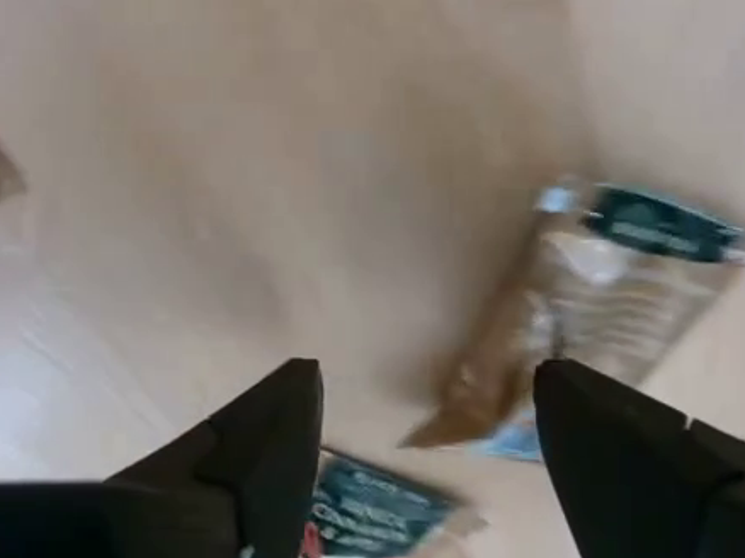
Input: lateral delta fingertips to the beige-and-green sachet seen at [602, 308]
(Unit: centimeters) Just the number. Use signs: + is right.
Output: +4.2
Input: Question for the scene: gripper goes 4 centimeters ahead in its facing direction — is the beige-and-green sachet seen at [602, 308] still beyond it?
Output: Nope.
